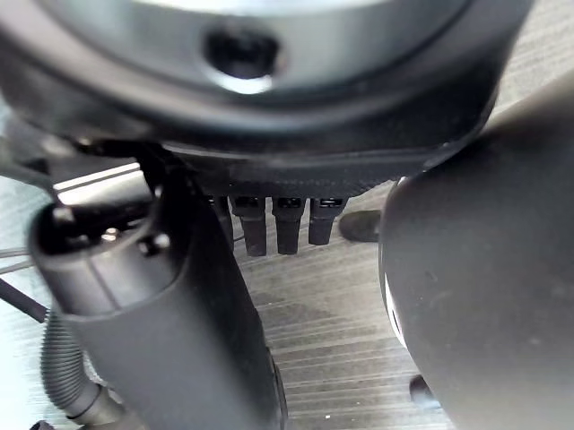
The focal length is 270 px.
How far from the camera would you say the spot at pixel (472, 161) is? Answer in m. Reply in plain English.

0.093 m from the camera.

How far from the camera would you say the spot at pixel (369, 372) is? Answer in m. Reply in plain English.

0.600 m from the camera.

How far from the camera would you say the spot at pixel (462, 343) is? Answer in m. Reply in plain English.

0.097 m from the camera.

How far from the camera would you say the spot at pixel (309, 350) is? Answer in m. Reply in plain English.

0.641 m from the camera.

